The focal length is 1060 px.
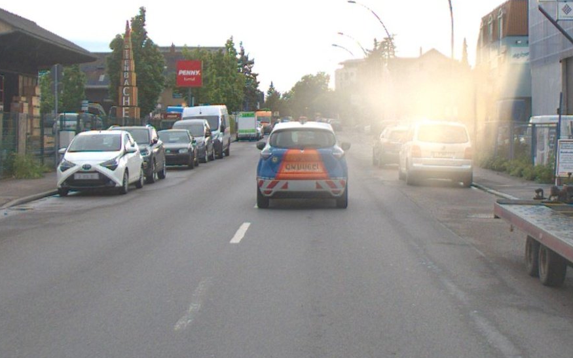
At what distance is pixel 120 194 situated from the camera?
2533 cm

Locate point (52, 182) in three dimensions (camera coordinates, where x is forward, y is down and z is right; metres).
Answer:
(28.44, 0.07, -6.22)

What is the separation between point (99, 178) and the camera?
2477 cm

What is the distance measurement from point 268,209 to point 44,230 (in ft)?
14.3

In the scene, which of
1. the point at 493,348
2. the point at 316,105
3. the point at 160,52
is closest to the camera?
the point at 493,348

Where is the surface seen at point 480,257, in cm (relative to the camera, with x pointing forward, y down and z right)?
(1248, 88, 229)

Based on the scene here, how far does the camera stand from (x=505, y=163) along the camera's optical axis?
33.9m

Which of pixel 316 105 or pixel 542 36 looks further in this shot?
pixel 542 36

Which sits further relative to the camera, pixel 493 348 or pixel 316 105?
pixel 316 105

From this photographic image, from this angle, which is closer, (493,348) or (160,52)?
(493,348)

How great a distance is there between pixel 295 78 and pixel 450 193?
6893 mm

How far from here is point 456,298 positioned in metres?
9.50

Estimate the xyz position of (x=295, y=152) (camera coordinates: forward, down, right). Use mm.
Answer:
(18856, -457, 157)

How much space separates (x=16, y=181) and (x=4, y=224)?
1046cm

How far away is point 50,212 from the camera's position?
66.4 feet

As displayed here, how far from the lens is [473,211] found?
19.3 meters

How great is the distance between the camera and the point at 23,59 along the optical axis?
5991 centimetres

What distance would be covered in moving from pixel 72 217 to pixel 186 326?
36.4ft

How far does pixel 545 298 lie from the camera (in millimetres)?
9734

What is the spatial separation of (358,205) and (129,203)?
193 inches

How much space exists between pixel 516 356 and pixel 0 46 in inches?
1856

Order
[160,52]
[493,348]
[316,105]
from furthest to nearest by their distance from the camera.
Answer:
[160,52]
[316,105]
[493,348]

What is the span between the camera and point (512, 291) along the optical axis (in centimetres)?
1003
